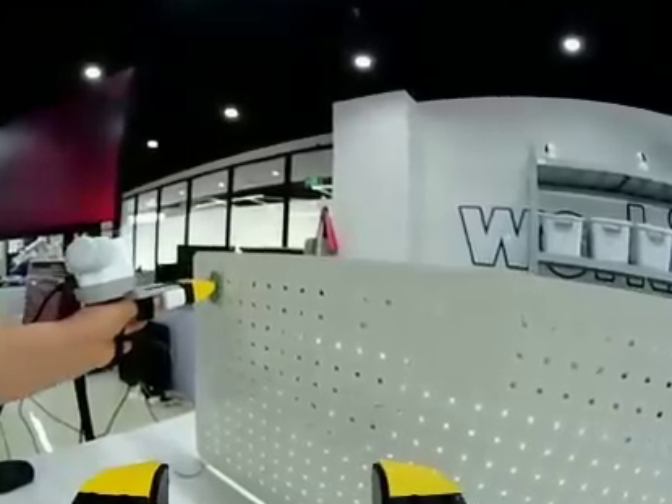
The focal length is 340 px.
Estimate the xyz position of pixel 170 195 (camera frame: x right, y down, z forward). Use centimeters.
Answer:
(-261.5, -99.8, 504.7)

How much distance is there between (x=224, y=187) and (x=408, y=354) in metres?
4.865

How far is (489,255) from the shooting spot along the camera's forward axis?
2479 millimetres

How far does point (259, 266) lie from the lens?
41.0cm

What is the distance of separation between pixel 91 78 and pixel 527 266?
268.2 centimetres

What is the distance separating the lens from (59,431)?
1.447 meters

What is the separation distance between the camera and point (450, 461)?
0.266m

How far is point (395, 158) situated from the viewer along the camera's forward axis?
2.642 m

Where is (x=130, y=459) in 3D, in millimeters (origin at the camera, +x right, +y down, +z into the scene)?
(-353, 361, 438)

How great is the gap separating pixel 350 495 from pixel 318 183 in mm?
3756

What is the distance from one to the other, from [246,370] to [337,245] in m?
2.487

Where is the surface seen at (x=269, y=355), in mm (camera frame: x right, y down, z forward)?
(-79, 126, 396)

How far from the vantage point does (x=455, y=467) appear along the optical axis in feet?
0.859

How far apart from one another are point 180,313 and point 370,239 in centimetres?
157.6

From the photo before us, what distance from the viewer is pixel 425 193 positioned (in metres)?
2.787

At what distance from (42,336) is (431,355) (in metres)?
0.374

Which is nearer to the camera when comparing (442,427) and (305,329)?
(442,427)

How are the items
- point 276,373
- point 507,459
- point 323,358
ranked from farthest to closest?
point 276,373 → point 323,358 → point 507,459

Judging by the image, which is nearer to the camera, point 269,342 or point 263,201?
point 269,342

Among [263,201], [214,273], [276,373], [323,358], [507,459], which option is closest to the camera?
[507,459]

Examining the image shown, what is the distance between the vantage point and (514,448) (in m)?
0.235

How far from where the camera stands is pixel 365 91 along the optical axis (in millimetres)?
3103

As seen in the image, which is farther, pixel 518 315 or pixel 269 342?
pixel 269 342
